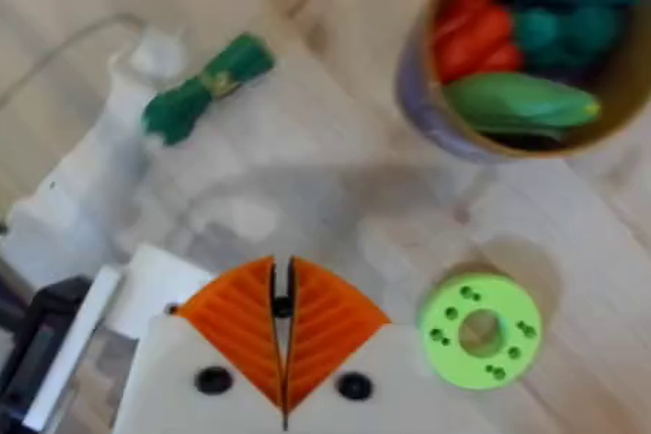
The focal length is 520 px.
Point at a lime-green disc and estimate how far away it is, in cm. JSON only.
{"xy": [478, 329], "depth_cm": 40.6}
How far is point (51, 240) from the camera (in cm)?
40.1
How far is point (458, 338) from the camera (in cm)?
40.5
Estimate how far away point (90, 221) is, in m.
0.40
